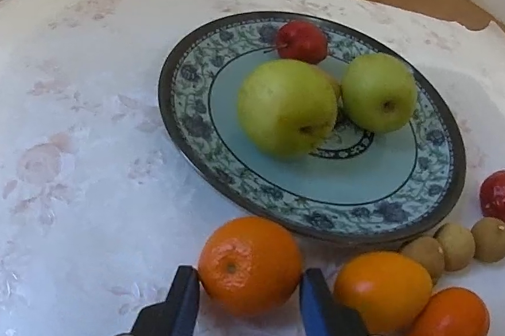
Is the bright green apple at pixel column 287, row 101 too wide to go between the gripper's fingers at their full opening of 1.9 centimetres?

Yes

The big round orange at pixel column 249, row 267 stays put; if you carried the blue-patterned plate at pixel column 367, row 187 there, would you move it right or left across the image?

Left

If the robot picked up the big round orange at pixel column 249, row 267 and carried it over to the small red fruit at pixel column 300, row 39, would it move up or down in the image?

Up

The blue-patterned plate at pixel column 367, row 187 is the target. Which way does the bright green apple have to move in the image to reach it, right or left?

Right

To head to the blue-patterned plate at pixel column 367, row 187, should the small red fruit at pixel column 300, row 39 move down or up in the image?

Down

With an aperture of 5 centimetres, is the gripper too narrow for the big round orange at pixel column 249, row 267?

No

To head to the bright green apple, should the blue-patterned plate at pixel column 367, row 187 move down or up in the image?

Up

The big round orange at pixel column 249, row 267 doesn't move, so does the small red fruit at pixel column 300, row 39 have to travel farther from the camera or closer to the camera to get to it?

Closer

